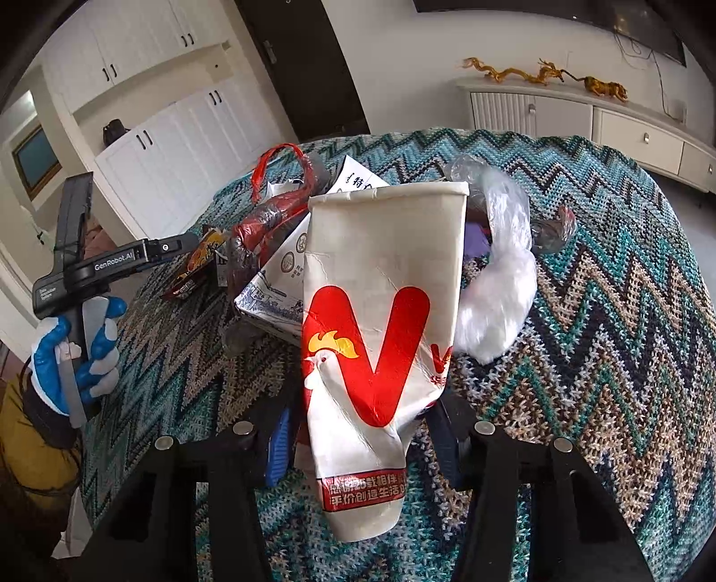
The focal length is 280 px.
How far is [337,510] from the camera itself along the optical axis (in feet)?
0.239

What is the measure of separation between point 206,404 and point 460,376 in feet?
0.498

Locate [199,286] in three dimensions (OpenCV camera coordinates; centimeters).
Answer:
(-15.8, -1.8, 23.3)

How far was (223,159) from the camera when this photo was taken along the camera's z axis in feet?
5.806

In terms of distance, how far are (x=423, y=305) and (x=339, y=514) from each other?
7.6cm

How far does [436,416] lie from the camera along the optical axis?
88 millimetres

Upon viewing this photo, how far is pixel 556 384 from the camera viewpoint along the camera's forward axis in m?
0.099

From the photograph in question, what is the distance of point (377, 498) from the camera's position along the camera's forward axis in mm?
77

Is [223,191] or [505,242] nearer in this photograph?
[505,242]

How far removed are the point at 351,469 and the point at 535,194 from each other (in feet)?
0.746

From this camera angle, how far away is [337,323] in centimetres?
9.1

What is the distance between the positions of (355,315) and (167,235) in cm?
200.2

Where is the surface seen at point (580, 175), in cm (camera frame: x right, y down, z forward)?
(20.9, -12.5, 18.2)

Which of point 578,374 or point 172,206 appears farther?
point 172,206

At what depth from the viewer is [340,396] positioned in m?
0.085

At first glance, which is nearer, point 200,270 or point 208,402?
point 208,402

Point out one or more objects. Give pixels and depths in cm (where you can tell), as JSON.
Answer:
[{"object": "cup", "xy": [380, 322], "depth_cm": 9.1}, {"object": "brown bag", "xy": [196, 263]}]

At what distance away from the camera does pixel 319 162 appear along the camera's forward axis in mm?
187
